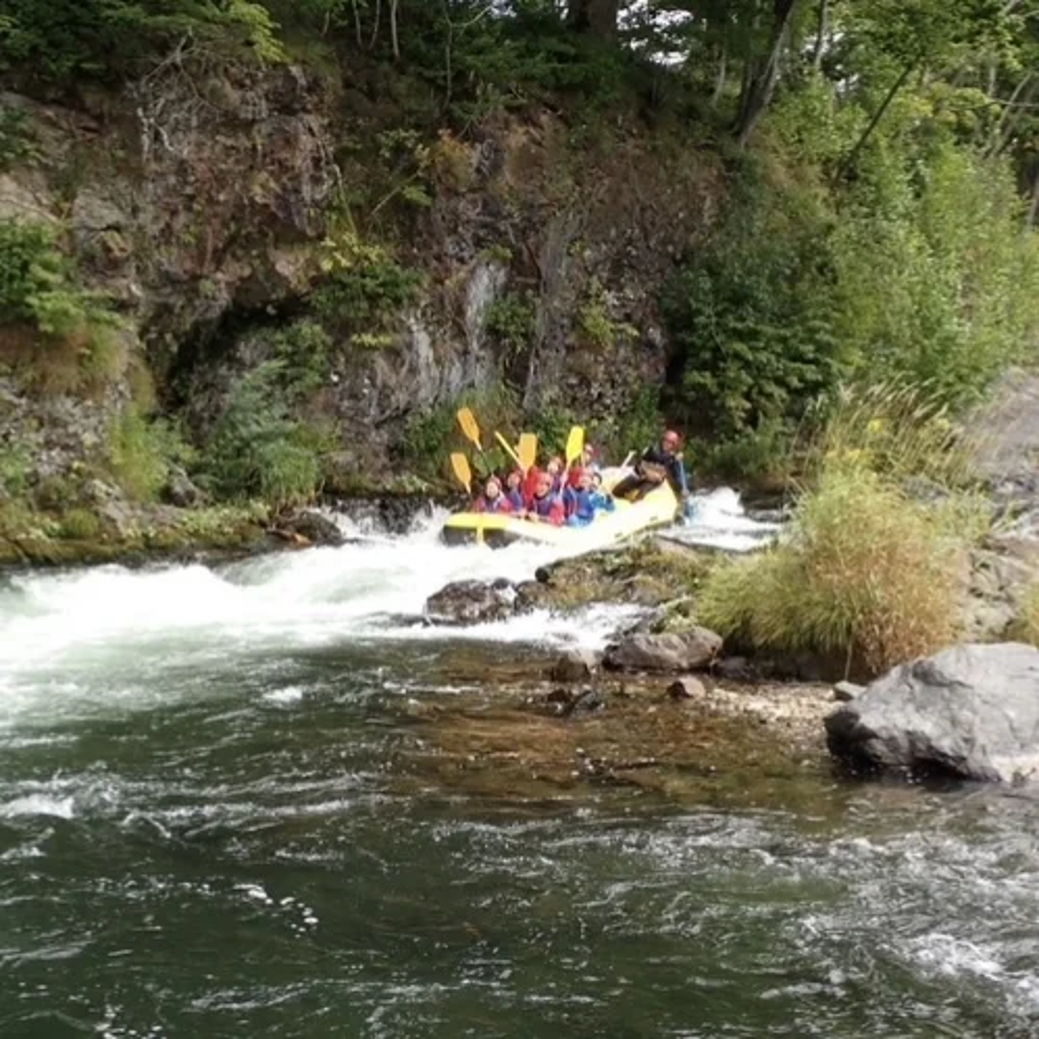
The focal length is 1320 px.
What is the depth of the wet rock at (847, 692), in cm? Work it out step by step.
Edge pixels: (833, 685), (862, 693)
Actual size: about 16.4 cm
Size in pixels = sqrt((862 - 833)^2 + (693 - 685)^2) = 30 px
Depth = focal length * actual size / size in pixels = 1320 * 16.4 / 30 = 721.6 cm
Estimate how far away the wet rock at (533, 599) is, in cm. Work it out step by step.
Edge pixels: (514, 597), (547, 597)
Actual size: about 24.7 cm
Size in pixels = 547 - 514 = 33 px
Depth = focal length * actual size / size in pixels = 1320 * 24.7 / 33 = 988.0 cm
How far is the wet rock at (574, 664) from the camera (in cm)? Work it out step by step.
Edge pixels: (549, 667), (599, 667)
Actual size: about 28.9 cm
Size in pixels = 599 - 549 = 50 px
Depth = focal length * actual size / size in pixels = 1320 * 28.9 / 50 = 763.0 cm
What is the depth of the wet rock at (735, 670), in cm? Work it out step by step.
Edge pixels: (712, 668), (752, 671)
Actual size: about 24.0 cm
Size in pixels = sqrt((752 - 712)^2 + (671 - 668)^2) = 40 px
Depth = focal length * actual size / size in pixels = 1320 * 24.0 / 40 = 792.0 cm
